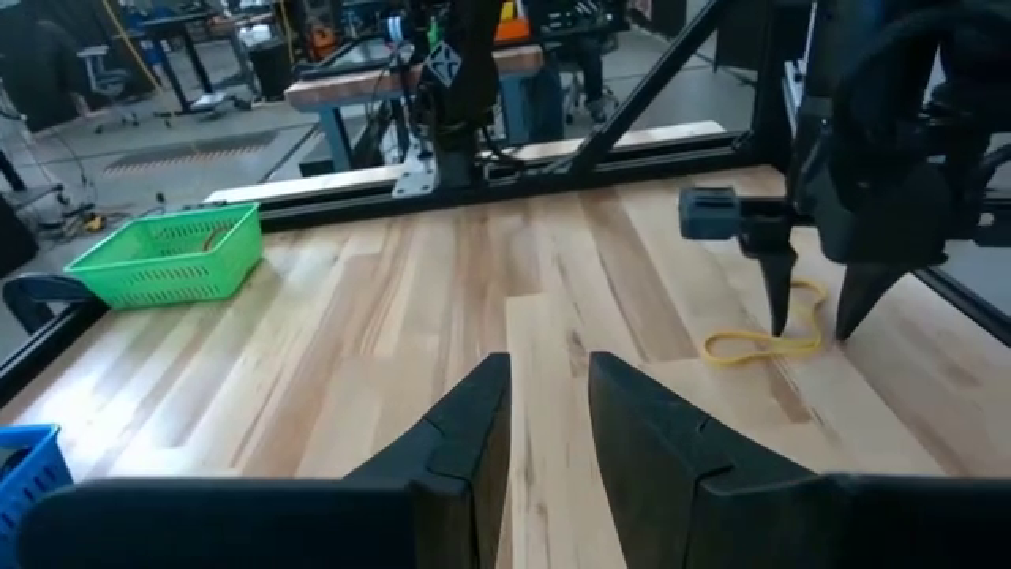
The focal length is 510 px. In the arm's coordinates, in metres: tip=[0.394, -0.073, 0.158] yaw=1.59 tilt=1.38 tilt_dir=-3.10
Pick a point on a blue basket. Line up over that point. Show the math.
Blue basket: at (40, 474)
Going straight down, the gripper lands: below the picture
Gap right in the picture: about -0.287 m
Gap up in the picture: about 0.104 m
Picture right, in the arm's axes = (cos(yaw), sin(yaw)) = (cos(1.59), sin(1.59)) = (-0.019, 1.000)
Picture up, in the arm's axes = (-sin(yaw), cos(yaw)) = (-1.000, -0.019)
Move = gap right * picture right + gap up * picture up = -0.287 * (-0.019, 1.000) + 0.104 * (-1.000, -0.019) = (-0.099, -0.289) m
New position = tip + move = (0.394, -0.073) + (-0.099, -0.289) = (0.295, -0.362) m
Distance to move = sqrt((-0.099)^2 + (-0.289)^2) = 0.305 m
Lined up before the move (within 0.02 m)? 0.305 >= 0.02, so no
